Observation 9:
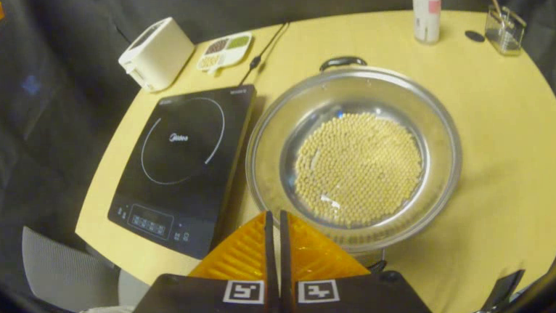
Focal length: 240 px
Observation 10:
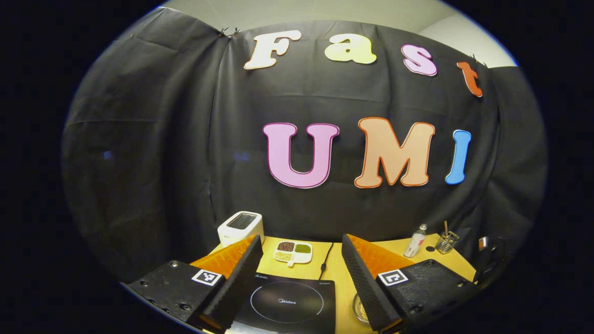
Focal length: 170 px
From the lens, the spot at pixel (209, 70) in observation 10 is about 64.1 cm away.
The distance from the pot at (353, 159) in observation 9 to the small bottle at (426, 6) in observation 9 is 36.9 cm.
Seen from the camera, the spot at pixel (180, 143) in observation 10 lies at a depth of 61.6 cm.
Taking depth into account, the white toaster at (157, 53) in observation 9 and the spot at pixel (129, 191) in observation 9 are 41.0 cm apart.
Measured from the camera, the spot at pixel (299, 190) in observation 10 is 70.4 cm away.
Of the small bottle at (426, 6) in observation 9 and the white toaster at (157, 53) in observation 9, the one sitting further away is the white toaster.
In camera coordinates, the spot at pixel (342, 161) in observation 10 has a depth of 63.5 cm.
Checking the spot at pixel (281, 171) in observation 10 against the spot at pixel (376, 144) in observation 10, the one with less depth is the spot at pixel (376, 144) in observation 10.
